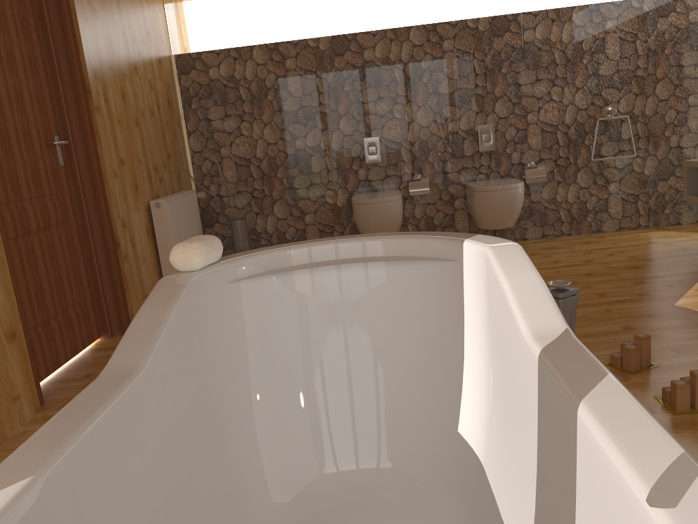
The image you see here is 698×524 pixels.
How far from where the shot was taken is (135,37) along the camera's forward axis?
394 centimetres

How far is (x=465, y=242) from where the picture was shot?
150 cm

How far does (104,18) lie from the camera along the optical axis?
350 centimetres

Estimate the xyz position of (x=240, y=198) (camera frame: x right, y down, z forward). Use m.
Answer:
(-0.87, -0.51, 4.83)

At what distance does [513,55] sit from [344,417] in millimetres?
3670

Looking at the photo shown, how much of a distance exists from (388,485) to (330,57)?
3.66 m

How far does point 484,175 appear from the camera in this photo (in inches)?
185

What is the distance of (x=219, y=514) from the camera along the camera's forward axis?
1333mm

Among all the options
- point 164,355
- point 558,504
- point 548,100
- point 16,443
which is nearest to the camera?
point 558,504

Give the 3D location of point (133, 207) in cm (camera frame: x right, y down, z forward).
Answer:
(-130, -33, 365)

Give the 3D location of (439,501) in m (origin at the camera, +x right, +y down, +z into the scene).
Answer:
(0.23, 0.60, 1.51)

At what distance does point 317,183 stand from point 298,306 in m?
3.17

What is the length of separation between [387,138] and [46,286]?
2.71 metres

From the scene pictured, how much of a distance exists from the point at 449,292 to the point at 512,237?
3.41m

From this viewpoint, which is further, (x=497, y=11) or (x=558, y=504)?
(x=497, y=11)

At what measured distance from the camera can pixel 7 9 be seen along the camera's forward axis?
2817 millimetres

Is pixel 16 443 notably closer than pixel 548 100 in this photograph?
Yes

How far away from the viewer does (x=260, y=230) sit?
16.0 ft

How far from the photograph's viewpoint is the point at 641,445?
698 mm

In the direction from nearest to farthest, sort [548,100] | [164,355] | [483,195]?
[164,355] < [483,195] < [548,100]

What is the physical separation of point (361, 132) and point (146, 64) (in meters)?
1.61

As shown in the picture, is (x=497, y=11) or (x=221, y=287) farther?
(x=497, y=11)

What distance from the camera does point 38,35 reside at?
3.06 metres
